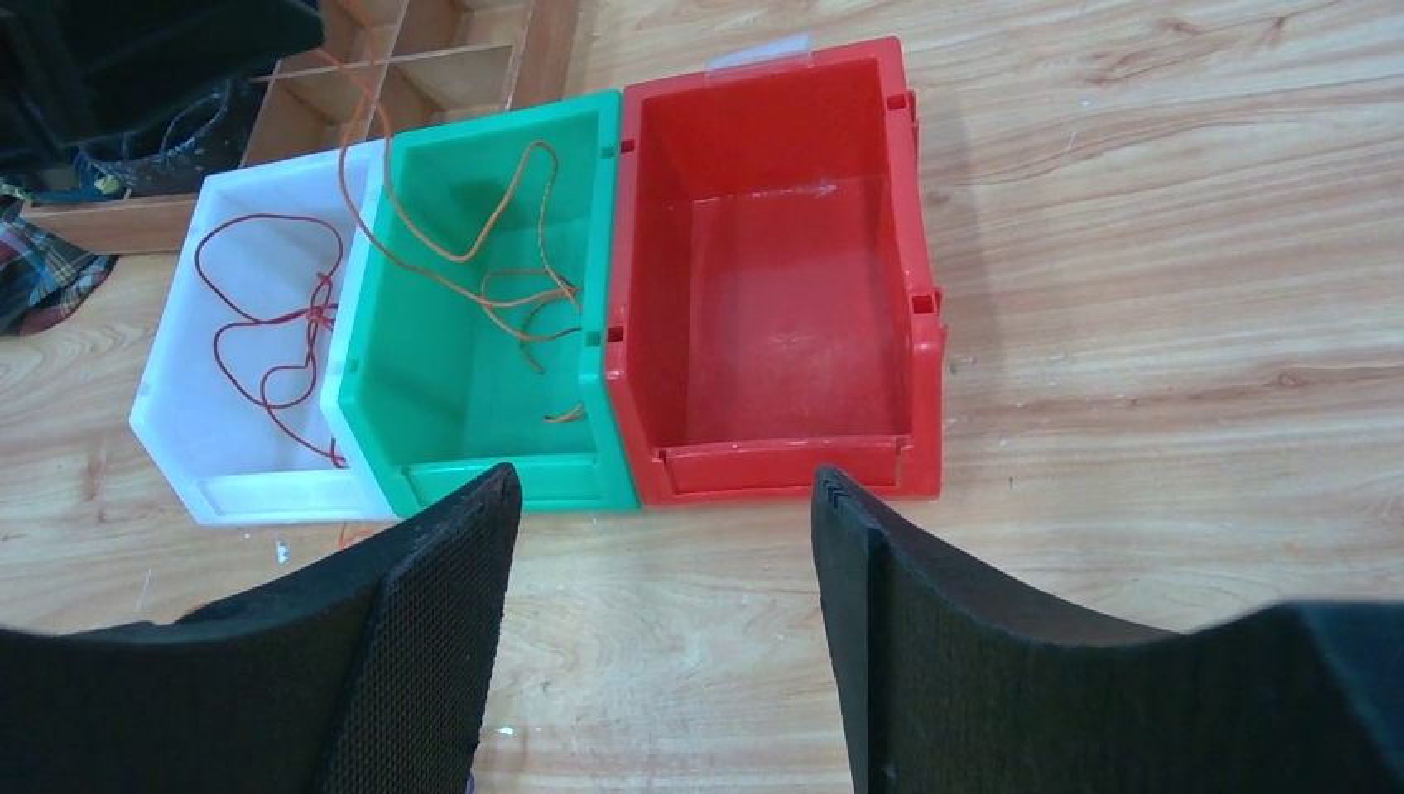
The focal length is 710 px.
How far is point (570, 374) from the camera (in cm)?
36.4
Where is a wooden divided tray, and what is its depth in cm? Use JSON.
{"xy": [480, 50], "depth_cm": 40.0}
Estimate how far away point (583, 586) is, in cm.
32.6
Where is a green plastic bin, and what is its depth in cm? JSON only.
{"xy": [446, 397], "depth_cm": 35.6}
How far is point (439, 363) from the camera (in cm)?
35.4
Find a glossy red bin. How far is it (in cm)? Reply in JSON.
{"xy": [777, 331], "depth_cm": 34.0}
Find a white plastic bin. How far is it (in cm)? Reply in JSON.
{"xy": [245, 478], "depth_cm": 34.4}
